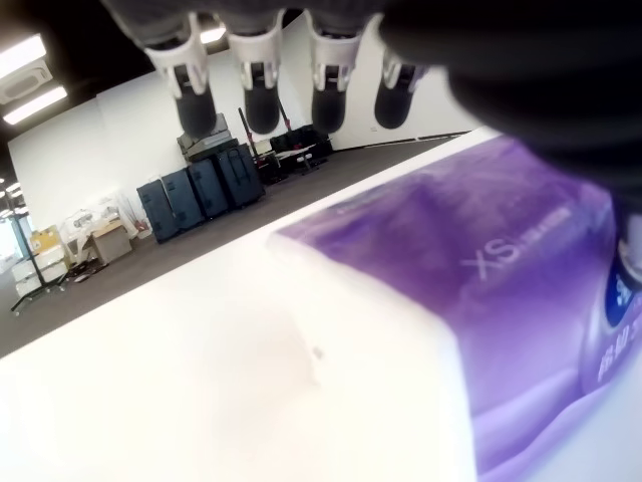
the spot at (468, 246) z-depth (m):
0.08
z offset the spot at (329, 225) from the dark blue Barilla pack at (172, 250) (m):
not in frame
